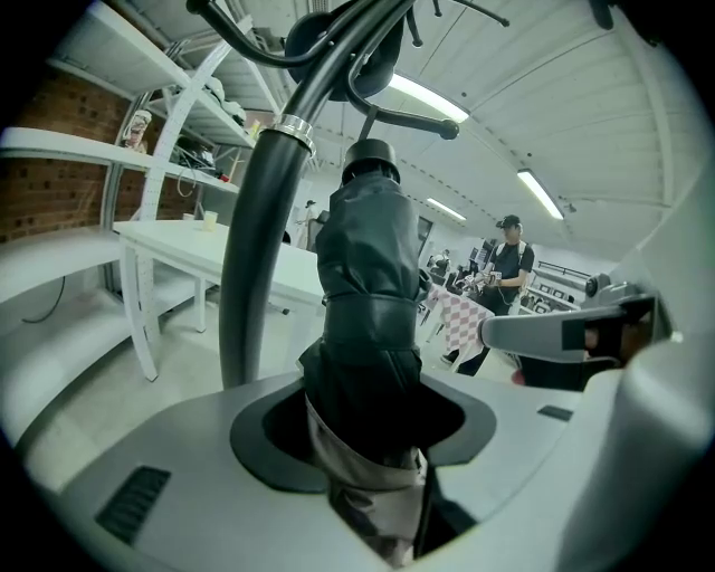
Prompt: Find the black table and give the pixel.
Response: No black table in view, so I can't say.

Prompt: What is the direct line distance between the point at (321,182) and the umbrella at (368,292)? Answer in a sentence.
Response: That's roughly 17.7 feet.

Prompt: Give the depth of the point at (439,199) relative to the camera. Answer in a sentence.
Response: The point at (439,199) sits about 13.1 feet away.

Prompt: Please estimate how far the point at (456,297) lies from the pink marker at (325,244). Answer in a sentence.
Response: I don't see the pink marker anywhere in the frame.

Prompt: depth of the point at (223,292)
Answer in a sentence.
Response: It's about 0.4 feet away.

